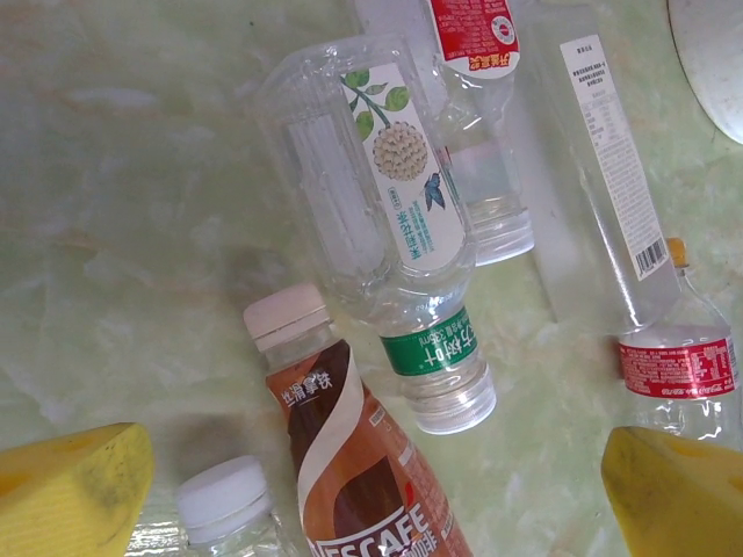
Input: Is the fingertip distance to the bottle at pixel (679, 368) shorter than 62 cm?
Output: yep
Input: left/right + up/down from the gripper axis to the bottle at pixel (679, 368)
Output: right by 17.7 cm; down by 10.3 cm
